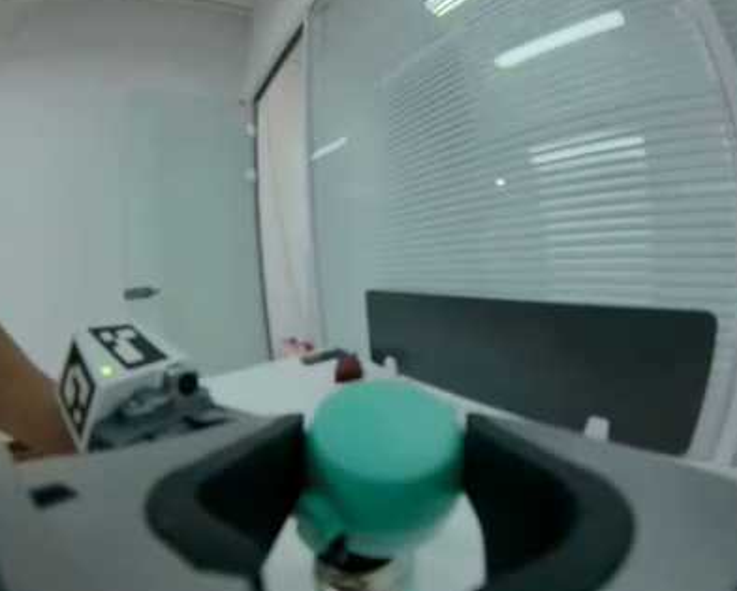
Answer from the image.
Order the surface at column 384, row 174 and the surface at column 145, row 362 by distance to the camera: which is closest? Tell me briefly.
Closer: the surface at column 145, row 362

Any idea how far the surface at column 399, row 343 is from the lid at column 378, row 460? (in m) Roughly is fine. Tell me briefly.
Roughly 0.68 metres.

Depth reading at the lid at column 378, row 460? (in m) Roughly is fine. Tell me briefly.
I'd estimate 0.09 metres.

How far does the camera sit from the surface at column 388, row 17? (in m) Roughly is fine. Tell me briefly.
Estimated at 0.68 metres.

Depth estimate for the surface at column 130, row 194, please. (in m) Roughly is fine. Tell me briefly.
About 1.43 metres.

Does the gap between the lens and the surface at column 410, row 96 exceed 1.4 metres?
no

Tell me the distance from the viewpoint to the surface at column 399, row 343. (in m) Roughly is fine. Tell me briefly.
Around 0.77 metres.

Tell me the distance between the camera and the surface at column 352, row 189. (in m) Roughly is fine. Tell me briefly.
Approximately 0.92 metres.

